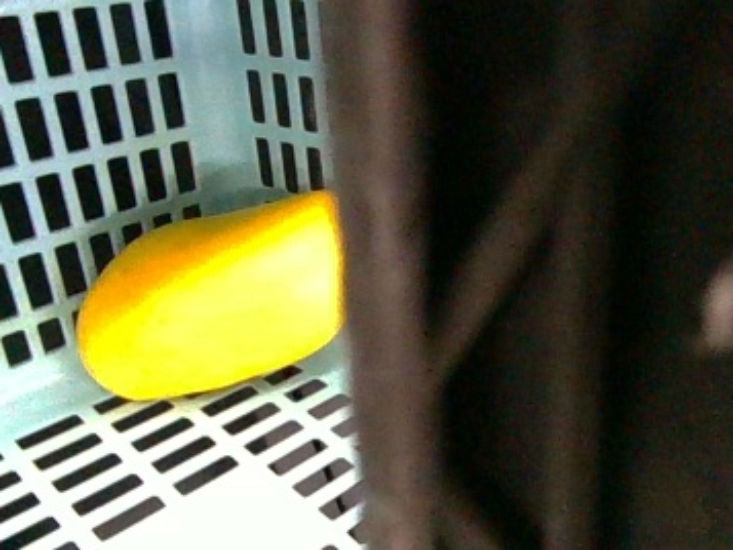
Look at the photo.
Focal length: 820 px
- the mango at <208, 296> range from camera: 278mm.
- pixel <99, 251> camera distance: 319mm.
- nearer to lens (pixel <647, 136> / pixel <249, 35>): Pixel <647, 136>.
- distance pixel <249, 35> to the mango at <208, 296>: 98mm.
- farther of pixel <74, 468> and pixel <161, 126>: Pixel <161, 126>.
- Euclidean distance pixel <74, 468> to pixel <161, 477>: 30mm.
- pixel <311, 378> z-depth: 288mm.
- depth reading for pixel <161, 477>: 266mm.
